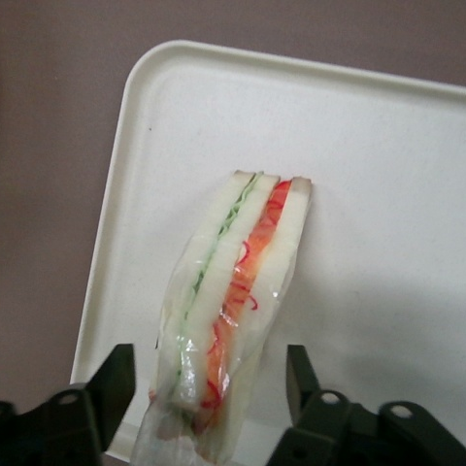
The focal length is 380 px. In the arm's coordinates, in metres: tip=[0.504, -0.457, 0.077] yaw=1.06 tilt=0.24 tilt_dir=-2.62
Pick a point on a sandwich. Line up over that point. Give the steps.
Sandwich: pixel (229, 311)
Spot straight below the gripper: (212, 358)
Error right in the image ≈ 0.008 m
Error up in the image ≈ 0.022 m
Image right, in the arm's axes = (cos(yaw), sin(yaw)) = (cos(1.06), sin(1.06)) = (0.489, 0.872)
Image up, in the arm's axes = (-sin(yaw), cos(yaw)) = (-0.872, 0.489)
Move = error right × image right + error up × image up = 0.008 × (0.489, 0.872) + 0.022 × (-0.872, 0.489) = (-0.015, 0.018) m
Target = tip + move = (0.504, -0.457) + (-0.015, 0.018) = (0.489, -0.439) m
Length of the move = √((-0.015)² + 0.018²) = 0.023 m
Lined up already (within 0.02 m)? 0.023 ≥ 0.02, so no
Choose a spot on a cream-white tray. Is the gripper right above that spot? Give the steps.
Cream-white tray: pixel (413, 194)
Spot straight below the gripper: (212, 358)
Error right in the image ≈ 0.098 m
Error up in the image ≈ 0.073 m
Image right, in the arm's axes = (cos(yaw), sin(yaw)) = (cos(1.06), sin(1.06)) = (0.489, 0.872)
Image up, in the arm's axes = (-sin(yaw), cos(yaw)) = (-0.872, 0.489)
Move = error right × image right + error up × image up = 0.098 × (0.489, 0.872) + 0.073 × (-0.872, 0.489) = (-0.016, 0.121) m
Target = tip + move = (0.504, -0.457) + (-0.016, 0.121) = (0.488, -0.336) m
Length of the move = √((-0.016)² + 0.121²) = 0.122 m
Lined up (within 0.02 m)? 0.122 ≥ 0.02, so no
